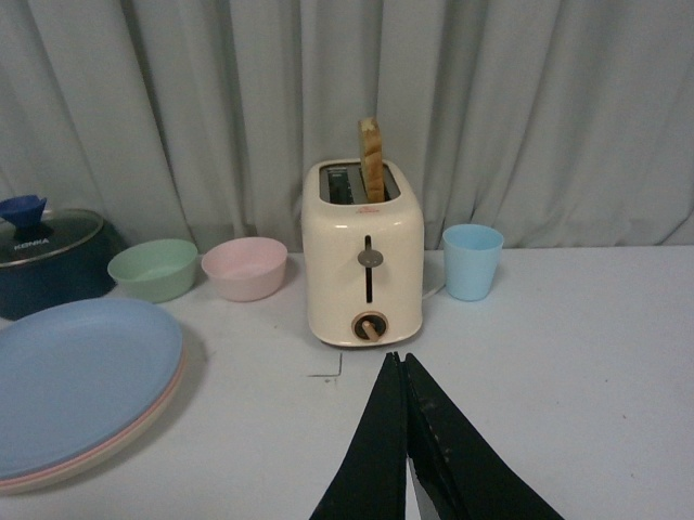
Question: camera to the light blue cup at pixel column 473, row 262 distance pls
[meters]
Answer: approximately 0.535 m

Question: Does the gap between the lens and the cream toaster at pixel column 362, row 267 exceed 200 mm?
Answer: yes

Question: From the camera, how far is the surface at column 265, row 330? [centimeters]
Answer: approximately 52.9 cm

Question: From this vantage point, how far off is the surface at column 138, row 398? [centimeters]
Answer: approximately 42.8 cm

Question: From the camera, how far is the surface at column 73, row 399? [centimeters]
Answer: approximately 43.2 cm

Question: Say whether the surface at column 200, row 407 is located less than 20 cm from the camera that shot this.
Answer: no

